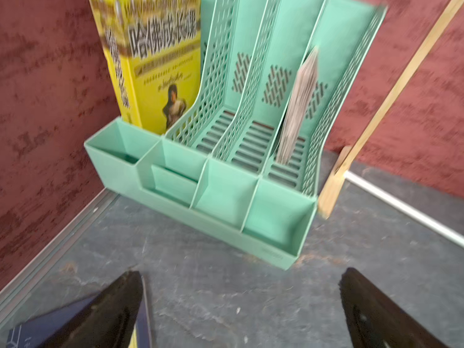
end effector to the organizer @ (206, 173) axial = 210 mm.
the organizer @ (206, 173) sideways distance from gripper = Left: 51 mm.
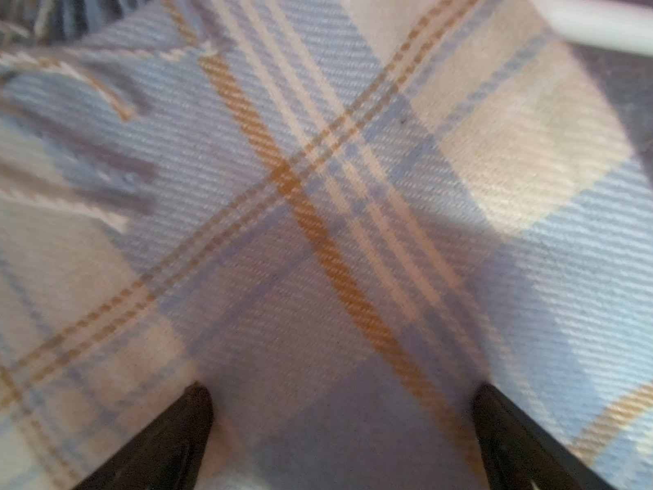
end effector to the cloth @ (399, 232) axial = 22 mm.
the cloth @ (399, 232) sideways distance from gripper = Right: 20 mm.
